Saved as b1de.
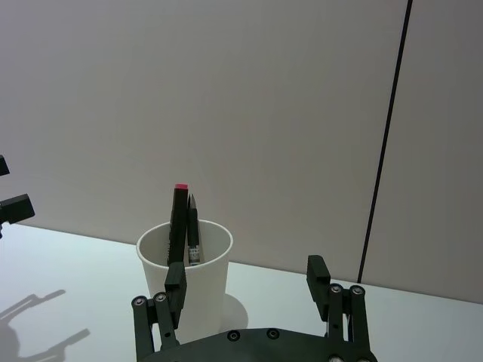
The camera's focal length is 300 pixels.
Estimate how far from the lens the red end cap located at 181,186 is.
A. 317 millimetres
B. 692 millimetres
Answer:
A.
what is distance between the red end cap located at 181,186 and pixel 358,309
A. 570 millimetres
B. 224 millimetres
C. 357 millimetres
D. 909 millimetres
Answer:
B.
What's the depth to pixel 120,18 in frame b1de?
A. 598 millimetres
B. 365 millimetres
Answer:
B.
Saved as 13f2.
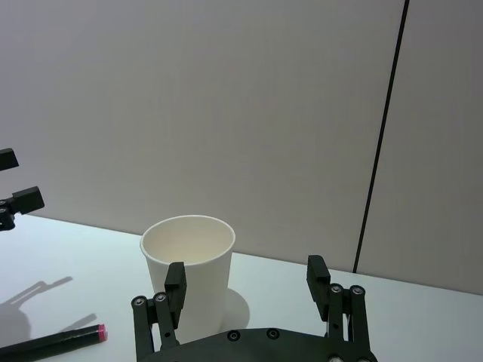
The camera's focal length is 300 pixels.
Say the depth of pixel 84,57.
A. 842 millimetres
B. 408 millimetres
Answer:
B.
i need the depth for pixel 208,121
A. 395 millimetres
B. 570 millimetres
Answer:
A.
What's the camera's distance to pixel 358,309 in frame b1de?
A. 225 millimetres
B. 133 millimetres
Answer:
B.
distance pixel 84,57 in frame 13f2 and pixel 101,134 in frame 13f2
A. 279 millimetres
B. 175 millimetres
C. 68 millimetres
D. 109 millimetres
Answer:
D.
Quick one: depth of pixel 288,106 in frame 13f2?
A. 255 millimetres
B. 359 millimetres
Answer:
B.
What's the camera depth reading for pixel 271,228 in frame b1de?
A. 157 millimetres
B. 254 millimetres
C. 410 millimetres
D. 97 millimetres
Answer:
C.
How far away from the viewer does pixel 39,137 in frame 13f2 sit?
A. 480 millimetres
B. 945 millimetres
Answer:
A.
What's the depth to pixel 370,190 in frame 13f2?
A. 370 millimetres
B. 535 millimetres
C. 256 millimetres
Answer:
A.
